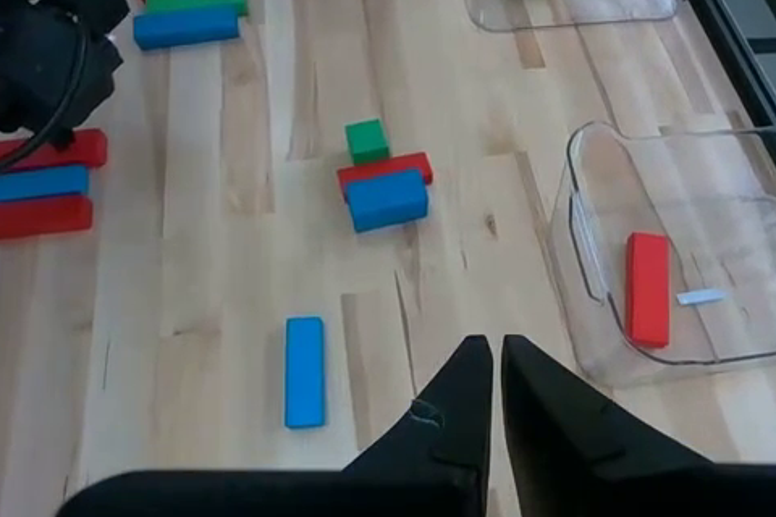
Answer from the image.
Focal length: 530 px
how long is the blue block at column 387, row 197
61 millimeters
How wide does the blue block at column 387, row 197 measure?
38 millimeters
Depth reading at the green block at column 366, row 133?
427 millimeters
